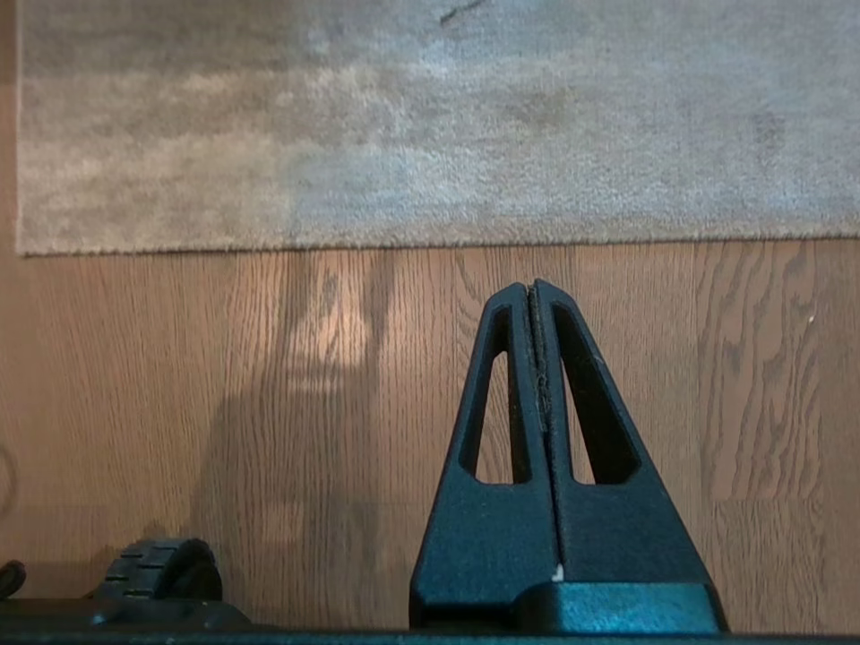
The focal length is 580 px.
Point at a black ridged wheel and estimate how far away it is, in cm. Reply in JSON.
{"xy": [163, 570], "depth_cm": 50.3}
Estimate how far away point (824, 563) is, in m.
0.576
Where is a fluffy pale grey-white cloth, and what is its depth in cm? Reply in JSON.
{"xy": [247, 124], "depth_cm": 60.9}
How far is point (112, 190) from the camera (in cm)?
61.2
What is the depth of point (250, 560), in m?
0.604
